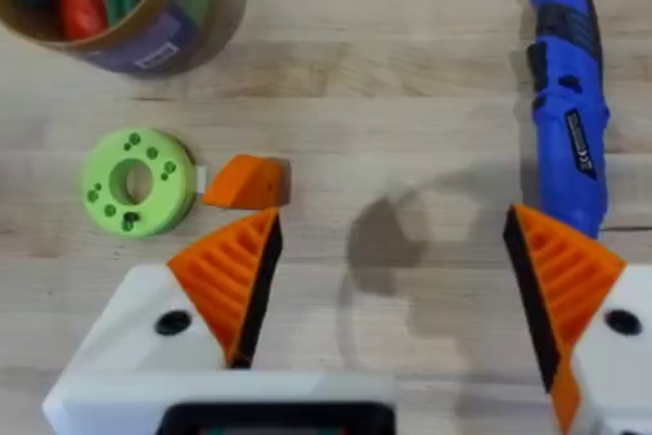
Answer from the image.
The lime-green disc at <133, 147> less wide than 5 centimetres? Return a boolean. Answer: False
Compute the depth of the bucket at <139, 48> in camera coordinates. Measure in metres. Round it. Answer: Maybe 0.33 metres.
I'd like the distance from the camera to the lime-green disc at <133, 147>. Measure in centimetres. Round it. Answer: Roughly 38 centimetres.
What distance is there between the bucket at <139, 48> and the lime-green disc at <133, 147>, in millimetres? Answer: Just about 85 millimetres.
